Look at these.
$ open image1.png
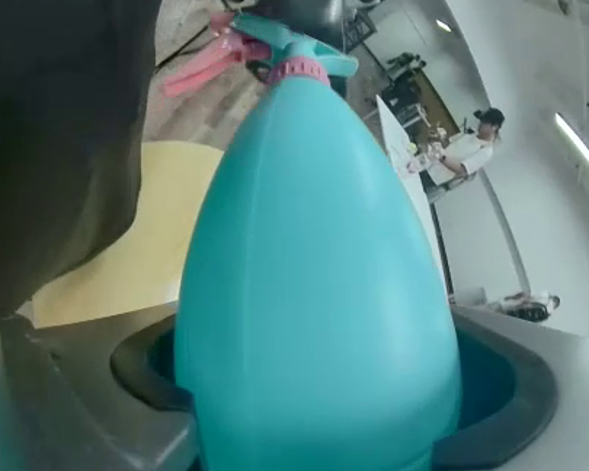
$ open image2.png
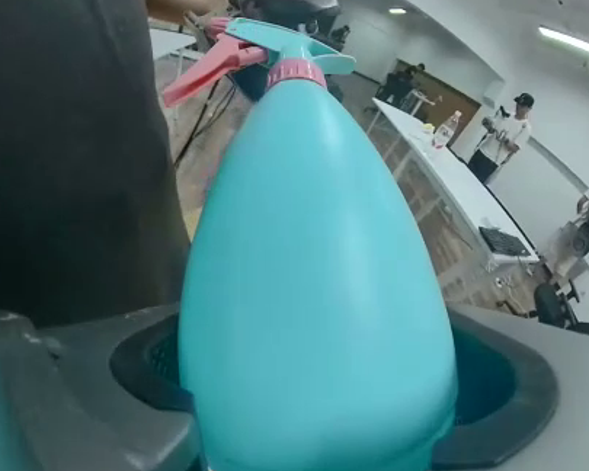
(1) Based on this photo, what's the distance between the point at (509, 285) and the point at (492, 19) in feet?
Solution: ~18.1 feet
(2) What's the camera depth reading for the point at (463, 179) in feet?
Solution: ~4.0 feet
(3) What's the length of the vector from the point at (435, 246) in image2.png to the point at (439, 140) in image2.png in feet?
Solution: ~4.8 feet
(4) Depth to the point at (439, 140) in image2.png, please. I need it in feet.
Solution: ~3.8 feet
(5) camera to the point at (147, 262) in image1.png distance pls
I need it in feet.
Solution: ~1.4 feet
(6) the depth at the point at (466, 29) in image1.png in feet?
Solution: ~7.8 feet
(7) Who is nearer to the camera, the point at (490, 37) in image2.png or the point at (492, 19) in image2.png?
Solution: the point at (492, 19) in image2.png
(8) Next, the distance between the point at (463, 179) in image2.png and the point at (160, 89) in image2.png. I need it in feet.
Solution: ~12.1 feet
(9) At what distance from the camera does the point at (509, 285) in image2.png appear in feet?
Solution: ~7.0 feet
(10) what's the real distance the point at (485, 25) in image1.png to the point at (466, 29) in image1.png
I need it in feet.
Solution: ~1.4 feet
